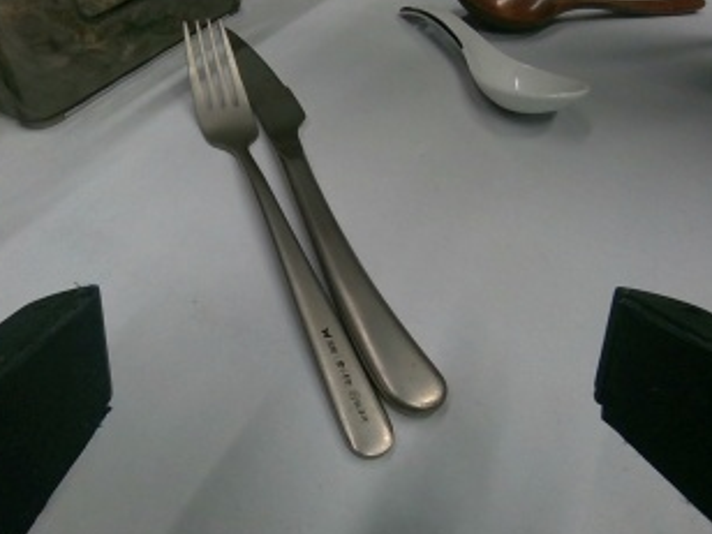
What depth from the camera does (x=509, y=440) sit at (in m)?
0.142

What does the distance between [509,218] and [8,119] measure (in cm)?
20.9

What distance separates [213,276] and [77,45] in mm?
117

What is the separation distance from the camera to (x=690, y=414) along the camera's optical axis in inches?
2.75

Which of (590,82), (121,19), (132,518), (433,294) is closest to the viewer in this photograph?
(132,518)

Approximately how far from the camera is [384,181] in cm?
20.4

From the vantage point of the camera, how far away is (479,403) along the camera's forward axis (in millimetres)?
148

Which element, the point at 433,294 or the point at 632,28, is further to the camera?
the point at 632,28

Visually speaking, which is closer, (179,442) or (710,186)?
(179,442)

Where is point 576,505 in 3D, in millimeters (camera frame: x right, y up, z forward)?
(56, -61, 134)

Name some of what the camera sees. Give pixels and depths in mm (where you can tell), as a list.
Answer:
- brown spoon [558, 5]
- fork [273, 220]: 176 mm

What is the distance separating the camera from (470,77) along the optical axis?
0.266 m

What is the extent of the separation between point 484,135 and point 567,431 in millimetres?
138

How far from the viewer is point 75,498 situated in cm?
11.4

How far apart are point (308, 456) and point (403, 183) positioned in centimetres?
11.6

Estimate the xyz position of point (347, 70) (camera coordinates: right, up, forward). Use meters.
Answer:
(-0.005, 0.100, 0.256)

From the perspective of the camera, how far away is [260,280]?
6.43 inches

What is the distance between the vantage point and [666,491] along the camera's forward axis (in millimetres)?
141
